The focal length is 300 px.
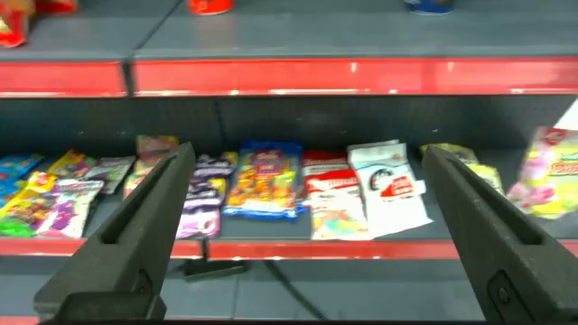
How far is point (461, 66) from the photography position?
33.1 cm

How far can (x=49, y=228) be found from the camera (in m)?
0.670

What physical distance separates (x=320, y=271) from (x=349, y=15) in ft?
2.613

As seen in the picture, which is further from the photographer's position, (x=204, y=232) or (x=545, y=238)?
(x=204, y=232)

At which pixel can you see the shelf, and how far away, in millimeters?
[362, 77], 337 millimeters

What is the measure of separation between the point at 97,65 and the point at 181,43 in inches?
3.95

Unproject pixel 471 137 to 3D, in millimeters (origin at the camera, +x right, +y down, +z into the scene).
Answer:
(502, -88, 799)

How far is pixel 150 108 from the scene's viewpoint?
2.470 feet

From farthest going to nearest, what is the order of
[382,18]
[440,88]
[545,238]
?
[382,18], [440,88], [545,238]

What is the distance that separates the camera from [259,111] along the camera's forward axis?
75.0 cm

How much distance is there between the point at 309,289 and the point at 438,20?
0.822m

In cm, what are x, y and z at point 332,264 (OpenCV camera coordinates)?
(15.2, 32.3, 100.2)

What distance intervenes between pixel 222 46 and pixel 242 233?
404mm

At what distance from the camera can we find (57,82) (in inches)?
14.07

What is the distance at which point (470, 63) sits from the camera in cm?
33.0

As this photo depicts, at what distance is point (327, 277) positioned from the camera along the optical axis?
97.7 cm

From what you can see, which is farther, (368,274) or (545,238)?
(368,274)

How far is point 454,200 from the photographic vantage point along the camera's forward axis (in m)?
0.106
